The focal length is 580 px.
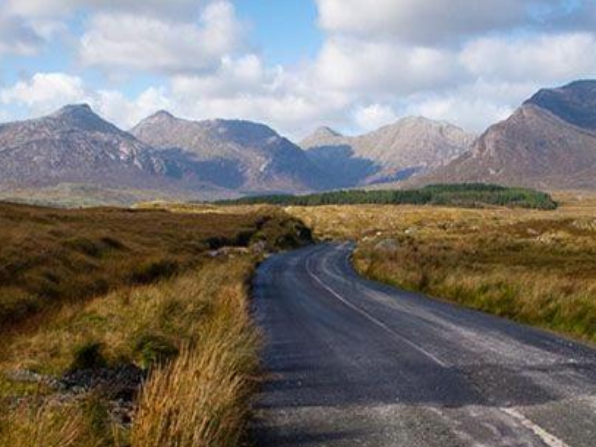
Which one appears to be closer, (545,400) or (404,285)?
(545,400)

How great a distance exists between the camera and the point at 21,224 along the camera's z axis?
1363 inches

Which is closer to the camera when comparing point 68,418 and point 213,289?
point 68,418

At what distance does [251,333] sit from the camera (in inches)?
454

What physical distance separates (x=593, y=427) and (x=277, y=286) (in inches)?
871

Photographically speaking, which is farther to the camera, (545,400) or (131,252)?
(131,252)

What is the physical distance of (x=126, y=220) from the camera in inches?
2381

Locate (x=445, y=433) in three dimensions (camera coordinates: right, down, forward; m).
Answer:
(1.60, 2.28, 6.06)

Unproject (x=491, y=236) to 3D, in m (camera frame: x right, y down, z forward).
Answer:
(21.54, 1.67, 64.57)

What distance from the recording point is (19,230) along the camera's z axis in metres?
30.2

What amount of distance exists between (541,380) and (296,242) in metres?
67.8

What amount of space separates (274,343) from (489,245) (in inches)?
1817

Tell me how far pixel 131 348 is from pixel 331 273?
2675cm

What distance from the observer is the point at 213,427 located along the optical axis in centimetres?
493

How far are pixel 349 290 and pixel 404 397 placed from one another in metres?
17.5

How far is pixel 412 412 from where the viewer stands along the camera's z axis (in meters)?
6.84

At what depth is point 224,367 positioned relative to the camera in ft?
23.7

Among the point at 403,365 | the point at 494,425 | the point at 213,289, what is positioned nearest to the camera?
the point at 494,425

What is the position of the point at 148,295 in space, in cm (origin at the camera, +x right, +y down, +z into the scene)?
(-443, 217, 1702)

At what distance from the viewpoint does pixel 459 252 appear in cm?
4444

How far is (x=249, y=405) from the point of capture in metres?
7.22

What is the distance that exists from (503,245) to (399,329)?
4408 cm

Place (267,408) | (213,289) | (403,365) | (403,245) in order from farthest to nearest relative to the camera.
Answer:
(403,245)
(213,289)
(403,365)
(267,408)
